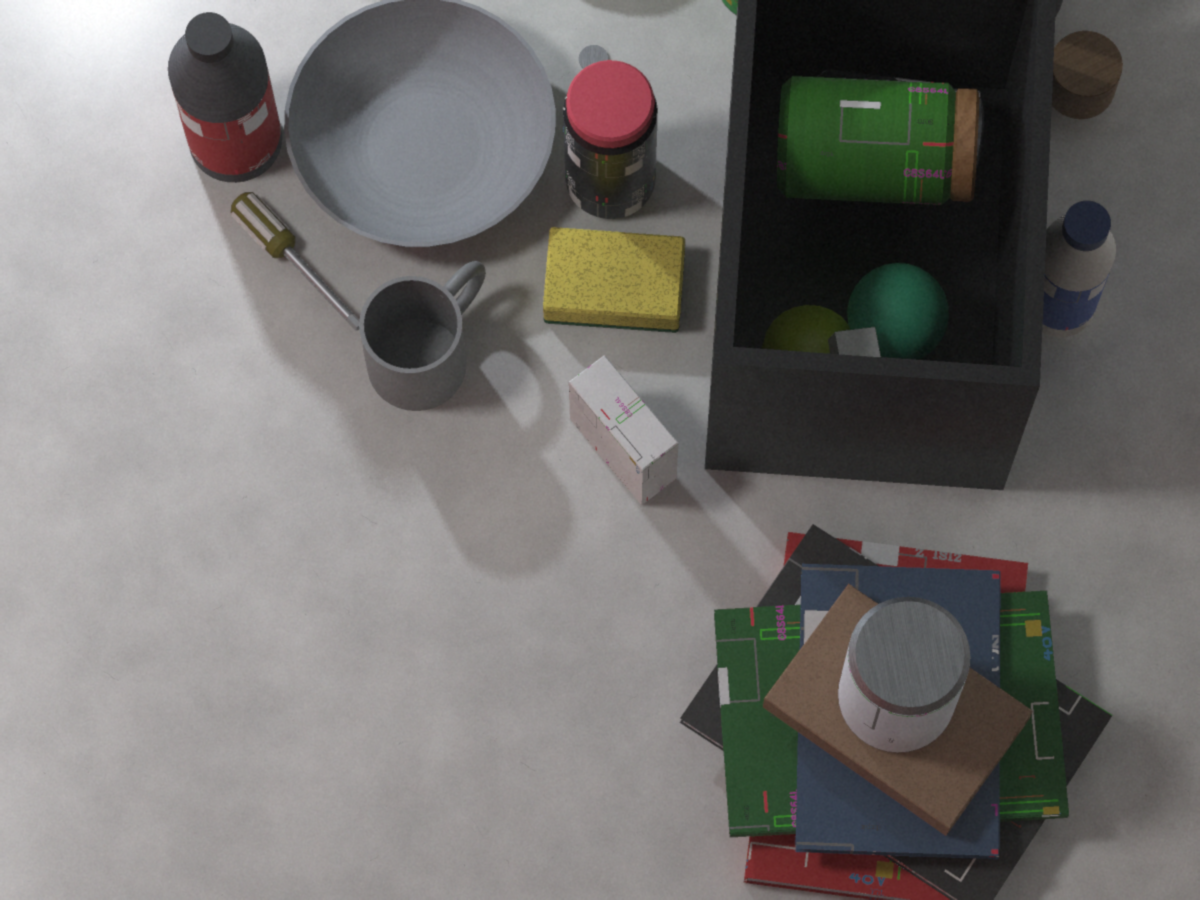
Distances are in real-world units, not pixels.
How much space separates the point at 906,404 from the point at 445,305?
0.332m

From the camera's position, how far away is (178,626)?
7.958ft

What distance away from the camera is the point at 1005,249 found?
2433 millimetres

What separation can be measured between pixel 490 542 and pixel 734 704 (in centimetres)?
20.5

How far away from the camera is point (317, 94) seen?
2509 millimetres

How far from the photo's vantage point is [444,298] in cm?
242.1

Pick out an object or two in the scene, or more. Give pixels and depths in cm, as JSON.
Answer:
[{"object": "bowl", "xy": [419, 121], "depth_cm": 252.9}, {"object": "mug", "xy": [418, 337], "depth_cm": 248.1}]

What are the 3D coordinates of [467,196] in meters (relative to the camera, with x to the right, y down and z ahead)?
(-0.091, -0.173, 2.510)

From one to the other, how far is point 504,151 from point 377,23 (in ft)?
0.405

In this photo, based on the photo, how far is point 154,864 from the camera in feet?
7.801

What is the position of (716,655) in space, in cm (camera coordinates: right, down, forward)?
(7.7, 13.5, 241.8)

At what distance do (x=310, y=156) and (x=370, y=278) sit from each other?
0.092 meters

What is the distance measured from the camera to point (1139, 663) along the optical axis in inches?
95.12

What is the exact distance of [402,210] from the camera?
2.507 m

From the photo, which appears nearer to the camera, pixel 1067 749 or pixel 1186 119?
pixel 1067 749

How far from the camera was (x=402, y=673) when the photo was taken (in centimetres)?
241.5
